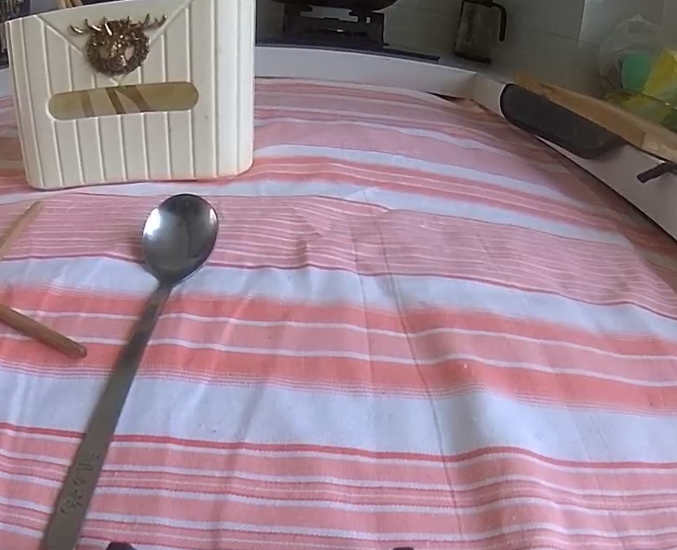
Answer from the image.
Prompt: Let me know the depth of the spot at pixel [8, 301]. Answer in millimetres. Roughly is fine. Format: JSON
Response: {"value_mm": 196}

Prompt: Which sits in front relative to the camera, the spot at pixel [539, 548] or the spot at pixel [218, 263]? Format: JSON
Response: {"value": "spot at pixel [539, 548]"}

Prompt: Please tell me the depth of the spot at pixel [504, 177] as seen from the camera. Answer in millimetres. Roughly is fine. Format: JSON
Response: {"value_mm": 430}

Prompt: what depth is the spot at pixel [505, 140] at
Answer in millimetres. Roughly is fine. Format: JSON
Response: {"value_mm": 593}

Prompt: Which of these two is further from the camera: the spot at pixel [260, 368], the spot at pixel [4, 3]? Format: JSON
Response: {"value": "spot at pixel [4, 3]"}

